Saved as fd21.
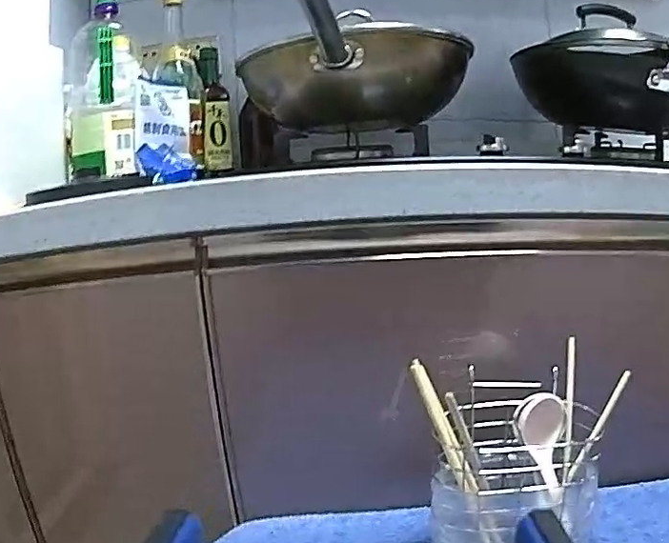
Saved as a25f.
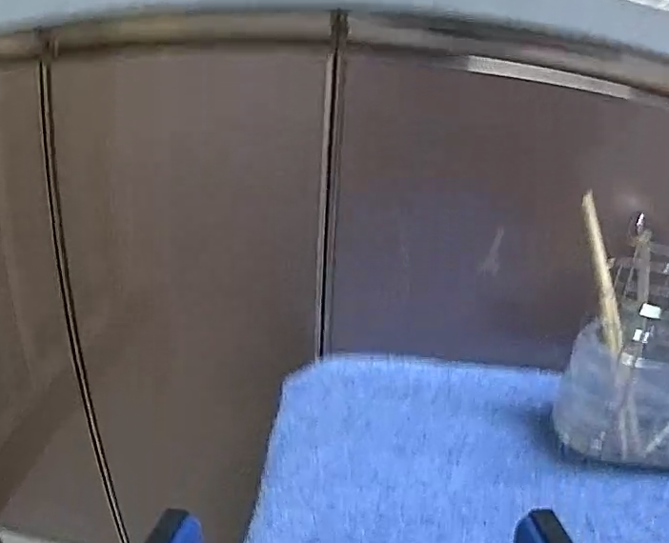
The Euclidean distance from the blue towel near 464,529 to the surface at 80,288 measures 415 mm.
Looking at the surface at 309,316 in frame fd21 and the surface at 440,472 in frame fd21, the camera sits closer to the surface at 440,472 in frame fd21.
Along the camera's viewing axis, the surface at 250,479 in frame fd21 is 566 mm out.
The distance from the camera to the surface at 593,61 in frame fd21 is 690 mm.
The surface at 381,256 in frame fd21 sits 523 mm from the camera.
